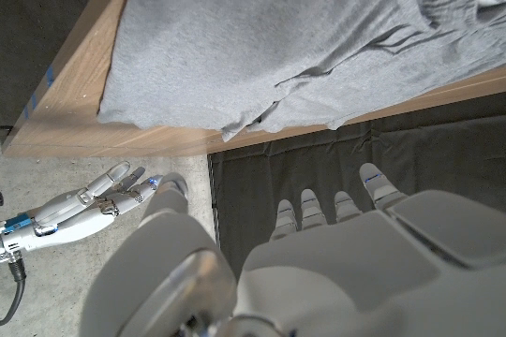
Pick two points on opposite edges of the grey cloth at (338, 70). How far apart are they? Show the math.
Real span ~ 48.9 cm
Endpoints: (111, 70), (487, 70)
Apparent span = 487 - 111 = 376 px
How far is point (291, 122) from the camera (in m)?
0.538
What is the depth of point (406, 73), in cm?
29.3
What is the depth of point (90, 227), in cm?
32.5
